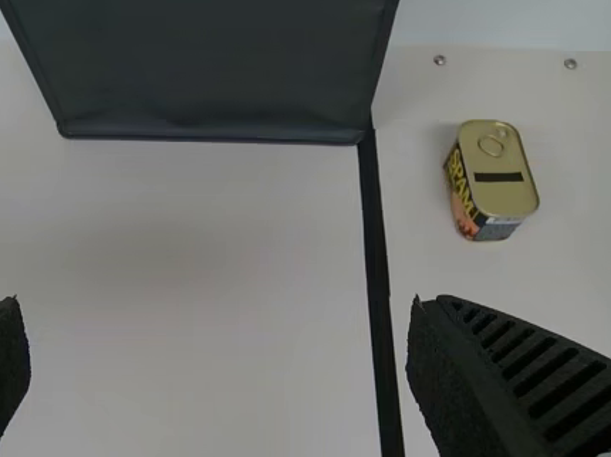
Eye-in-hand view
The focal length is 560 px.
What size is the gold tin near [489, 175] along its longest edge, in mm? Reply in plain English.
I make the gold tin near [489, 175] about 106 mm.
